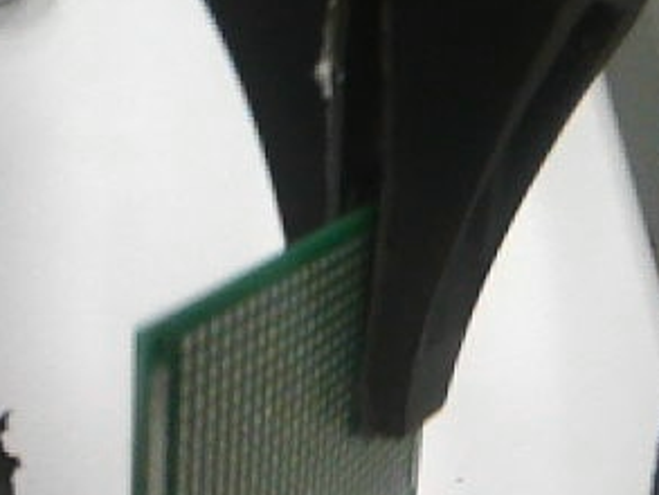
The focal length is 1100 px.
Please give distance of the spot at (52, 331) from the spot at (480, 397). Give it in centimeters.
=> 12.6
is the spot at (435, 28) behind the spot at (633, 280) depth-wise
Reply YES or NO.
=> NO
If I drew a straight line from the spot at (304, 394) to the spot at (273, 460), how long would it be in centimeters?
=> 0.9
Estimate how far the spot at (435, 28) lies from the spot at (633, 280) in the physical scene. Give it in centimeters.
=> 22.4
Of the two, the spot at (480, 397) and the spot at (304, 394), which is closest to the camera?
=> spot at (304, 394)
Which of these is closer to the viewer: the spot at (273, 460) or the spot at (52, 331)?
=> spot at (273, 460)
